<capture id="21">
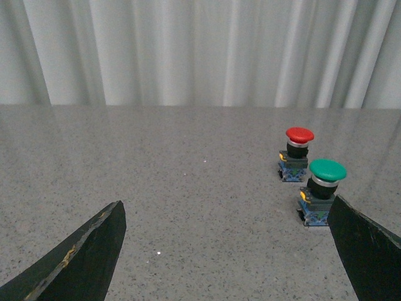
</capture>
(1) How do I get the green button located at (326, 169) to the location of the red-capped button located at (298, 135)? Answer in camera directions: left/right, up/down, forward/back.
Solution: Left by 0.2 cm, up by 4.3 cm, forward by 7.4 cm.
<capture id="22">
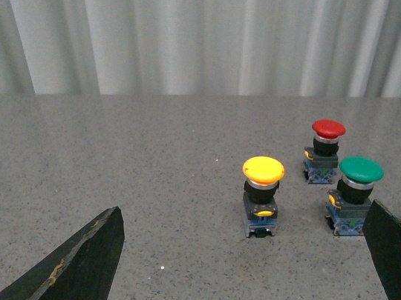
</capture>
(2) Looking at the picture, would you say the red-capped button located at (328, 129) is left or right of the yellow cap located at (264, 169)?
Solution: Right.
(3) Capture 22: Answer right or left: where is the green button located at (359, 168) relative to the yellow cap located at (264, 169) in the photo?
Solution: Right.
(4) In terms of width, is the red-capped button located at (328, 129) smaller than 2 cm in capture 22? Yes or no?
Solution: No.
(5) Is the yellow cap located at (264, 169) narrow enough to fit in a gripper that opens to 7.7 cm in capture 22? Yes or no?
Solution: Yes.
